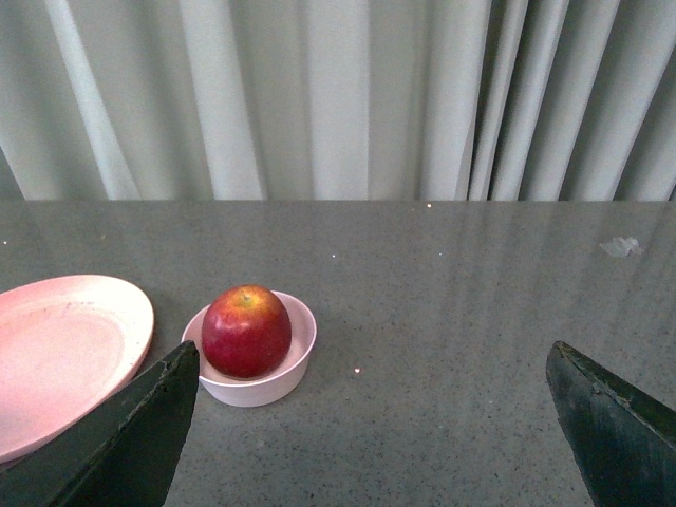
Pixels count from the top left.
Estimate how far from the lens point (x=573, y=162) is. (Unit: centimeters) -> 68
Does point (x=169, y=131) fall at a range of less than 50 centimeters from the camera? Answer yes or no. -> no
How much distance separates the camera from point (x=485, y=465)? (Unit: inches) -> 13
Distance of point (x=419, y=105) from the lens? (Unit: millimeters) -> 636
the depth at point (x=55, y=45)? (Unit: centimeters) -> 60
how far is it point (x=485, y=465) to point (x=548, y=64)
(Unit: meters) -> 0.51
